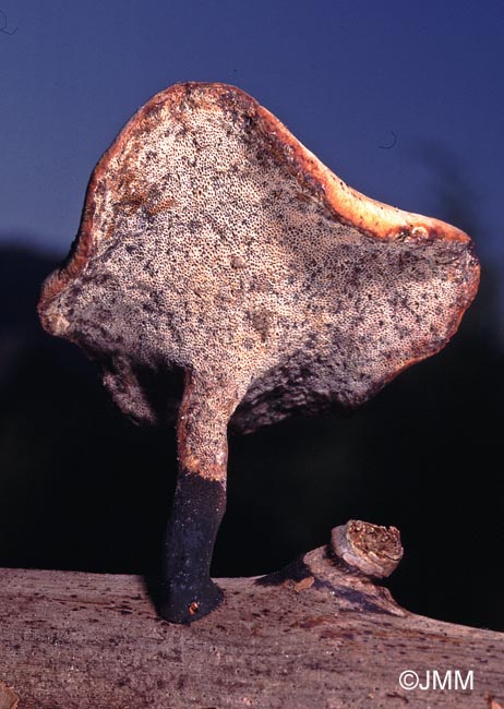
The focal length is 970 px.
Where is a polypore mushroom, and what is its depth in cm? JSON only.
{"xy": [243, 292], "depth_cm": 6.5}
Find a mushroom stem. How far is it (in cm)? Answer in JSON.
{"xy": [195, 503], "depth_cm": 6.4}
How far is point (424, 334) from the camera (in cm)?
7.0
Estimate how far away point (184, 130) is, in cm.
5.6
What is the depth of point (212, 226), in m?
0.060
